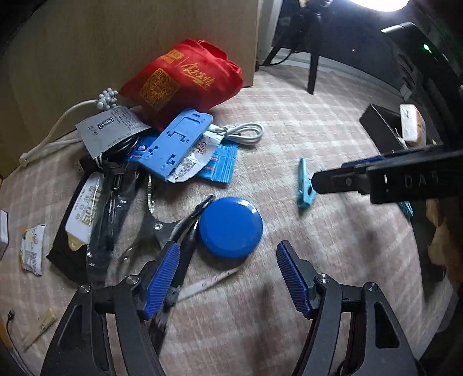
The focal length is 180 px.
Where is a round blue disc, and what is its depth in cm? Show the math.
Location: (230, 227)
Edges: (201, 214), (259, 241)
Size in pixels = sqrt((259 - 201)^2 + (241 - 214)^2) = 64 px
Actual size ≈ 4.8 cm
Depth = focal length * actual size / size in pixels = 180 * 4.8 / 64 = 13.5 cm
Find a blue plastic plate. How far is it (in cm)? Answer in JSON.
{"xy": [177, 141], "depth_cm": 14.5}
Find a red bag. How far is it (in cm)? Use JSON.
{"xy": [185, 78], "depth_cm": 14.0}
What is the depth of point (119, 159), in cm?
14.0
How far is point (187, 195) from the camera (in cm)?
15.1
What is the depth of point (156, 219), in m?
0.135
